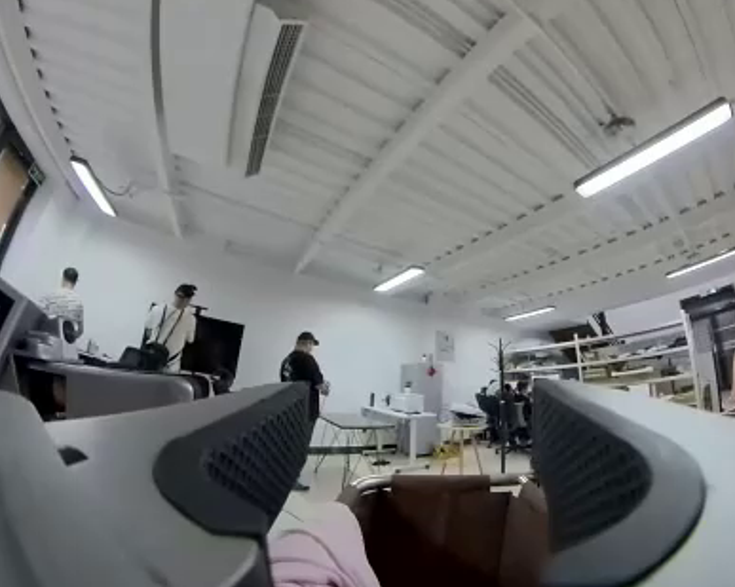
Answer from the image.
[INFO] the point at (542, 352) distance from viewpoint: 5.675 meters
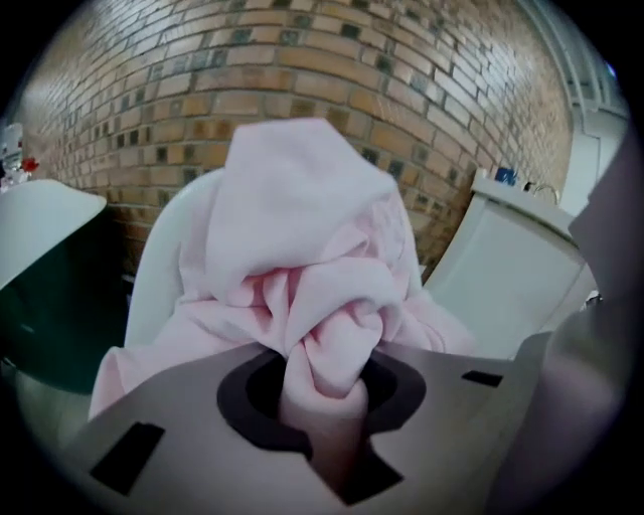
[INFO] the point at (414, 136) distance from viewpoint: 0.306 meters
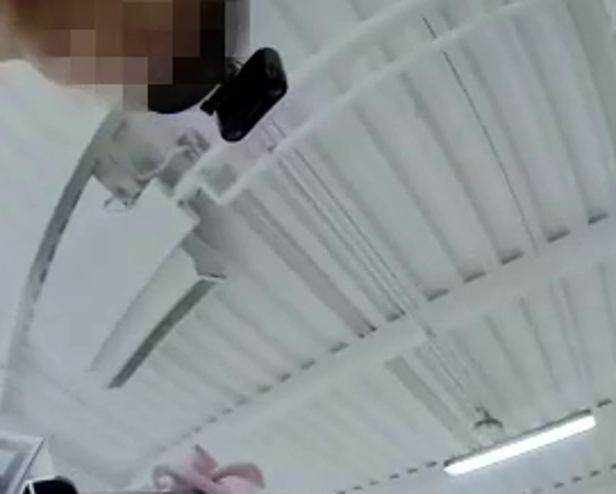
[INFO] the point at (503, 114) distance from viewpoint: 1.424 meters
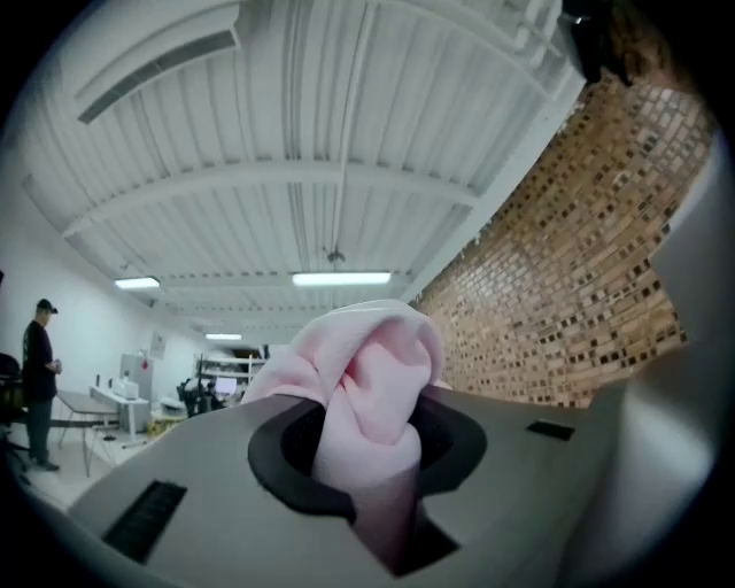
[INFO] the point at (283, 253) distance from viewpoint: 2.143 meters
